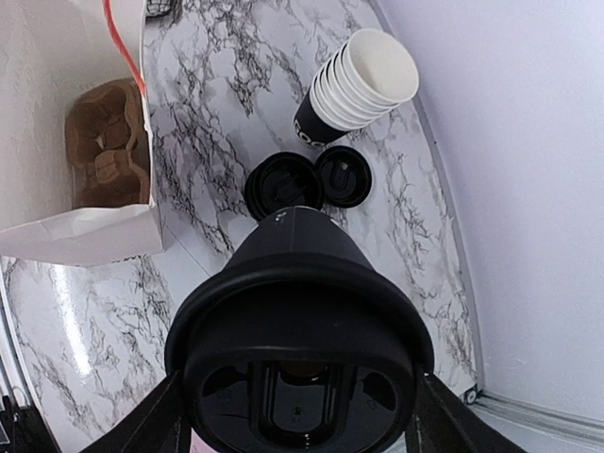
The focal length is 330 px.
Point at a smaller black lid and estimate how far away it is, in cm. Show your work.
Pixel: (344, 172)
Endpoints: (335, 146), (355, 205)
Span in the image = √((355 - 335)² + (205 - 146)²) = 62 px
Actual span ≈ 8.9 cm
Depth = focal length · actual span / span in the image = 330 · 8.9 / 62 = 47.4 cm
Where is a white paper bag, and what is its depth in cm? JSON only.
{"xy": [59, 52], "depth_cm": 22.9}
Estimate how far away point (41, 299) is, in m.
0.316
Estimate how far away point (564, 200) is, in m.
0.356
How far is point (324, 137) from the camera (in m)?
0.413
